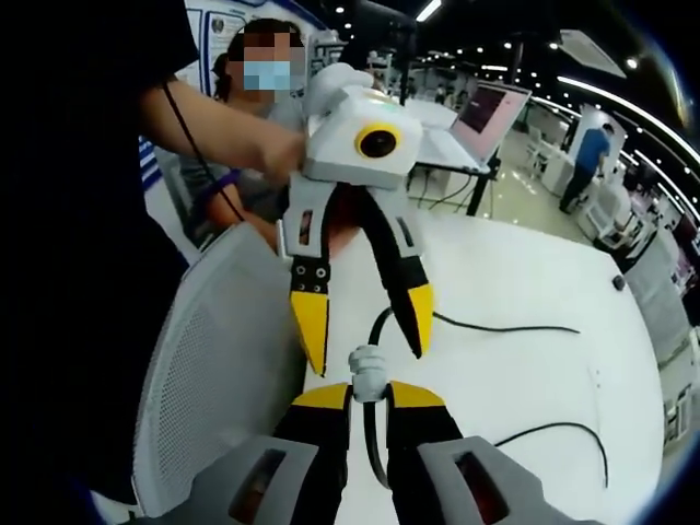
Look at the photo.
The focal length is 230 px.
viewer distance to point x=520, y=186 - 267.2 centimeters.
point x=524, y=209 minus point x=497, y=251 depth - 172.9 centimeters.
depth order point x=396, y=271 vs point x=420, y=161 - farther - Point x=420, y=161.
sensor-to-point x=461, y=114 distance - 58.5 centimeters.
